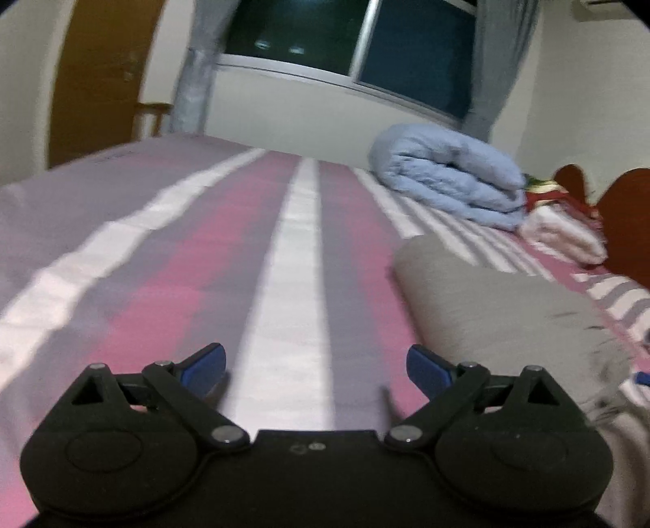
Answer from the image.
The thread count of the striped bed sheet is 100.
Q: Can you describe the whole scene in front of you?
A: I'm looking across a bed covered in a striped sheet of grey, pink and white, with a bundled light-blue duvet, a grey pillow-like item and some folded fabric on it. Behind the bed are a dark window with grey curtains, pale walls and a brown door. My black gripper with blue-tipped fingers is at the bottom of the view.
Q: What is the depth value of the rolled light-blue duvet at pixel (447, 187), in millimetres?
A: 903
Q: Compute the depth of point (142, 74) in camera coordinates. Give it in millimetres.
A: 1300
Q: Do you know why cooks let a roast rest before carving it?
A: Resting helps the meat hold on to its juices when it's cut.
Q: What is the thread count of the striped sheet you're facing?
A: The striped sheet's thread count is 100.
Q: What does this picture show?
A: It shows a bedroom seen from just above a bed with striped bedding, with my black gripper in the foreground.
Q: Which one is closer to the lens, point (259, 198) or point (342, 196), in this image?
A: point (259, 198)
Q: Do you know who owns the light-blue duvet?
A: I can't tell who owns it from the photo.
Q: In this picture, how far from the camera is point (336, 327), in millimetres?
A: 252
